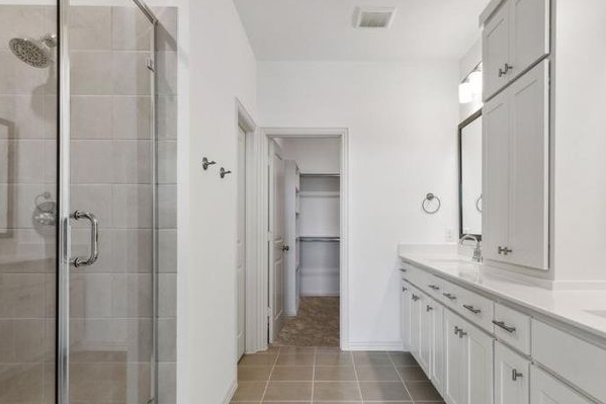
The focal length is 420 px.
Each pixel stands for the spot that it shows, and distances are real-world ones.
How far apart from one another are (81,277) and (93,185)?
1.13ft

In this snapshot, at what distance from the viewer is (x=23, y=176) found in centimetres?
136

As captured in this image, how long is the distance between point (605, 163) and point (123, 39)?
83.4 inches

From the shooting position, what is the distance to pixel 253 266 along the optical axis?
3.83m

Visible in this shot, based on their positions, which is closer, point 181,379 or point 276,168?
point 181,379

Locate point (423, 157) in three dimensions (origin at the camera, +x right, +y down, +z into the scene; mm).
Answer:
(1134, -406, 3921)

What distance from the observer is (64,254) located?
4.71 feet

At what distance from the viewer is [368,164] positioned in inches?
155

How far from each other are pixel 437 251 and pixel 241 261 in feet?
5.84

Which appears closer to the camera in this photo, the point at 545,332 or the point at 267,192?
the point at 545,332

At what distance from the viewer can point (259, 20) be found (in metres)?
3.34

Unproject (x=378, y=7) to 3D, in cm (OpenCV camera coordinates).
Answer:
(55, -137, 308)

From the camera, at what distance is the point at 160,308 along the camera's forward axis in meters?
1.99

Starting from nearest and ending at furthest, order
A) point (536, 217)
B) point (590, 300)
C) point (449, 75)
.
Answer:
point (590, 300), point (536, 217), point (449, 75)

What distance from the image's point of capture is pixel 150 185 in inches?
78.4

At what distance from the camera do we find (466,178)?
12.0 ft

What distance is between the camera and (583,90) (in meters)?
1.81

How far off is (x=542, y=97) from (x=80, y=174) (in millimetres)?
1937

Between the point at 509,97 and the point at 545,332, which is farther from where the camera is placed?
the point at 509,97

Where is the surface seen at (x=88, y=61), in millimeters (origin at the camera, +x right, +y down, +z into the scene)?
(-775, -506, 1614)

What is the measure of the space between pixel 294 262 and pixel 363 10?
3.24 m

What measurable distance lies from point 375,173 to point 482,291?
2.18 meters

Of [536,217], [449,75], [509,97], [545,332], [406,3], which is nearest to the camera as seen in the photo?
[545,332]
